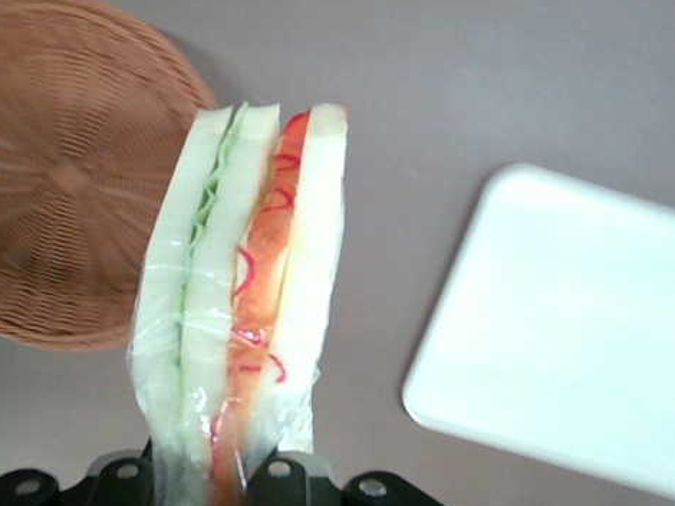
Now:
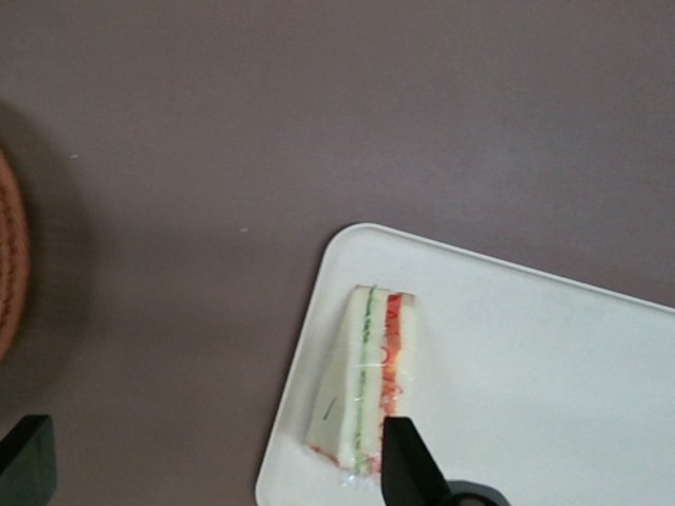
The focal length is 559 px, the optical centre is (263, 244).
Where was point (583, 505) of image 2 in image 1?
out of view
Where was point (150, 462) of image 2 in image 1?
hidden
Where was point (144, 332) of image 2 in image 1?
hidden
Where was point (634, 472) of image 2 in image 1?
out of view
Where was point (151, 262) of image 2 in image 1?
hidden
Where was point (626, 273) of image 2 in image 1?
out of view
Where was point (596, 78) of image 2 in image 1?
out of view
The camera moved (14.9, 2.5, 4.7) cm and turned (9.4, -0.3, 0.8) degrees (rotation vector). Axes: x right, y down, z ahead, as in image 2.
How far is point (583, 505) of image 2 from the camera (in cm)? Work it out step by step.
In image 1: out of view, so can't triangulate
Depth ≈ 46.1 cm
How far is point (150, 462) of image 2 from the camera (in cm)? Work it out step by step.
In image 1: hidden, so can't triangulate
Depth ≈ 47.1 cm
